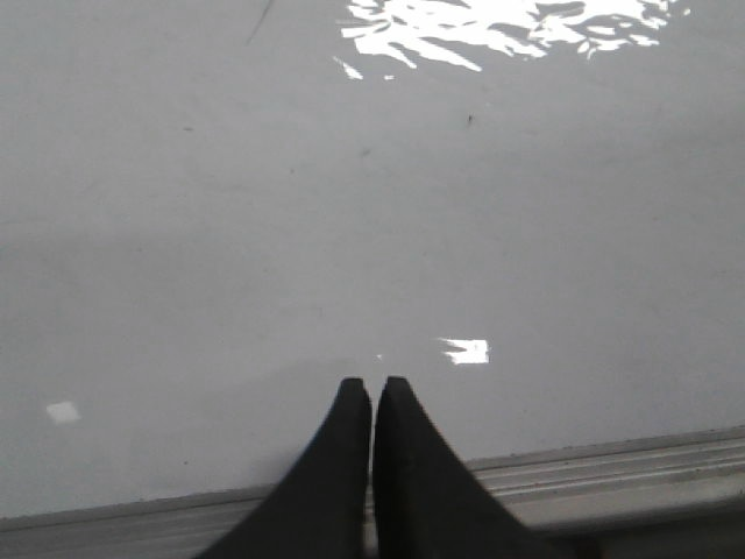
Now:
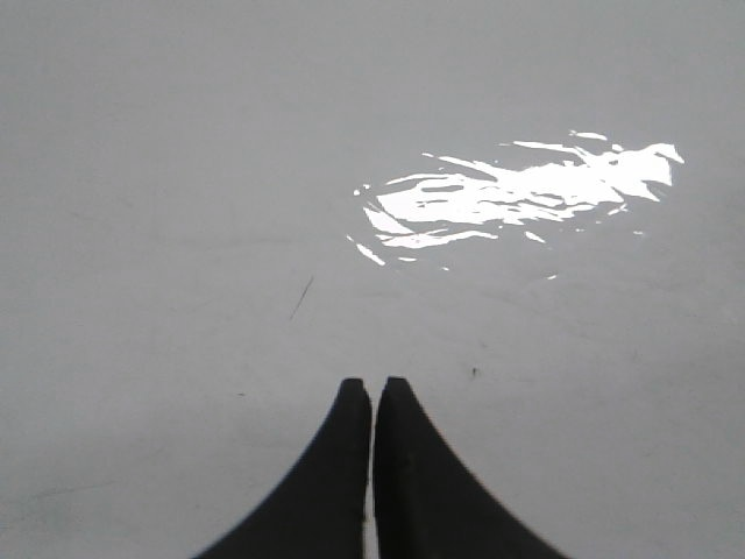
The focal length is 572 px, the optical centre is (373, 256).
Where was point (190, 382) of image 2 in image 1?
[124, 111]
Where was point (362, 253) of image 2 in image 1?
out of view
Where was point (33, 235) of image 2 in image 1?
out of view
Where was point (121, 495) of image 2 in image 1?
[48, 233]
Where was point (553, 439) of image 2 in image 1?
[552, 197]
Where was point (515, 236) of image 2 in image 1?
out of view
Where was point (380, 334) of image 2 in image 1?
[360, 69]
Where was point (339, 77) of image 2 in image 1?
out of view
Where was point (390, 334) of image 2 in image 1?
[373, 70]
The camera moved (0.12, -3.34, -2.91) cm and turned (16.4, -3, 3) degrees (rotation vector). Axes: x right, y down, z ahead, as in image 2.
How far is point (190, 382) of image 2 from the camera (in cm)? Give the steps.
In image 1: (124, 111)
Lens distortion: small
Corrected for the turn = (124, 111) rotated by (-16.4, 3, -3) degrees = (162, 291)
Parallax in y = 291 - 382 = -91 px
Pixels from centre = 291 - 256 = 35 px
Depth = (focal length * move down - pixels from centre * move ahead) / parallax = (572 * (-3.34) - 35 * (-2.91)) / (-91) = (-1910.48 - (-101.85)) / (-91) = -1808.63 / (-91) = 19.9 cm
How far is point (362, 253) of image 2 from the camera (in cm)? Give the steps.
In image 1: out of view, so can't triangulate
Depth by eye ≈ 22.0 cm
